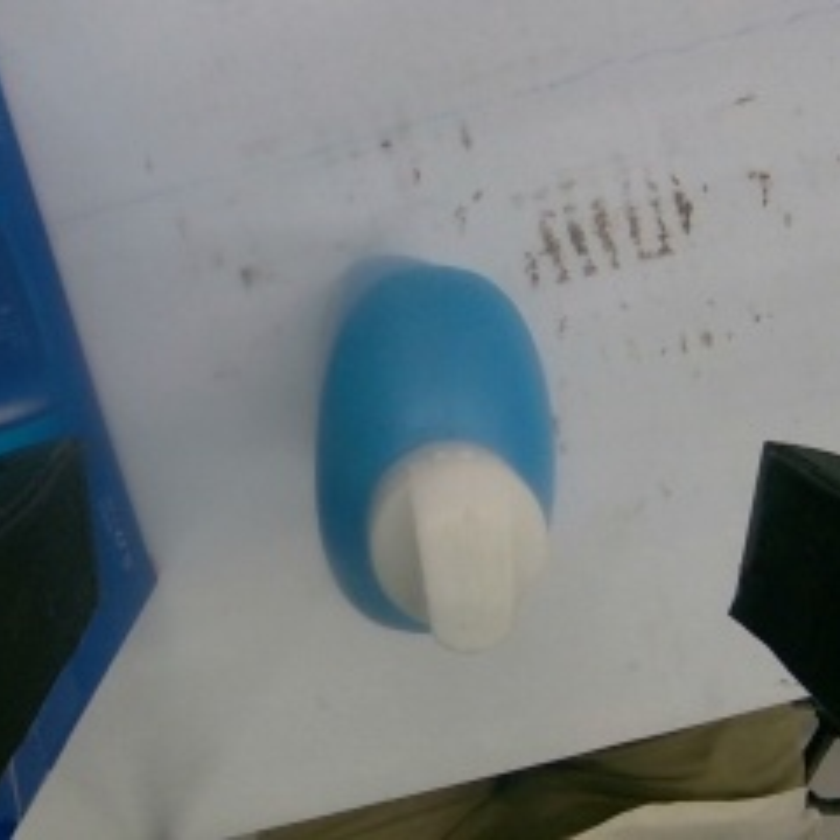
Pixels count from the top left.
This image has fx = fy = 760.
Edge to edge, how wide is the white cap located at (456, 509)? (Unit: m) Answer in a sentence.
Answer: In reality, the white cap located at (456, 509) is 0.030 m wide.
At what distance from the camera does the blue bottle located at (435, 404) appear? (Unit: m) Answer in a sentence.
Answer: In this image, the depth of the blue bottle located at (435, 404) is roughly 0.157 m.
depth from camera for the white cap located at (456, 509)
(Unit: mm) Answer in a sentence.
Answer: Seen from the camera, the white cap located at (456, 509) lies at a depth of 134 mm.
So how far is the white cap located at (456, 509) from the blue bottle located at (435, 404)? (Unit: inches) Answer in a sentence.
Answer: A straight line from the white cap located at (456, 509) to the blue bottle located at (435, 404) would be 1.2 in long.
